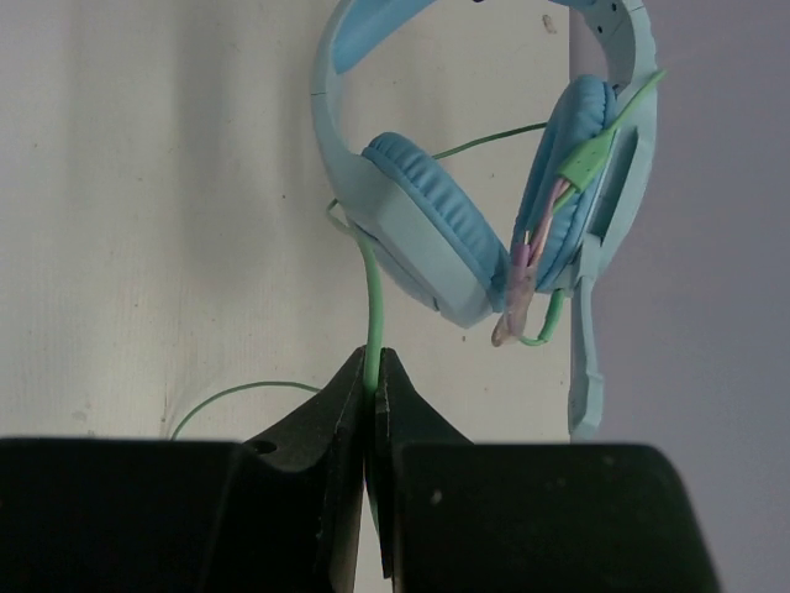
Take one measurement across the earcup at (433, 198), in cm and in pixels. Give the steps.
Real size ~ 10.0 cm
Opposite edges: (380, 135), (505, 282)
Size in pixels = sqrt((505 - 380)**2 + (282 - 135)**2) = 193 px
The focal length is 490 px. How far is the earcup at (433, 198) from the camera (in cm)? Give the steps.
Depth = focal length * real size / size in pixels = 490 * 10.0 / 193 = 25.4 cm
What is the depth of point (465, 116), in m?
0.57
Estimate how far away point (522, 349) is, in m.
0.63
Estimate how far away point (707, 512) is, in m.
0.56
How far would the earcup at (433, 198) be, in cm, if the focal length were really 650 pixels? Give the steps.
Depth = focal length * real size / size in pixels = 650 * 10.0 / 193 = 33.7 cm
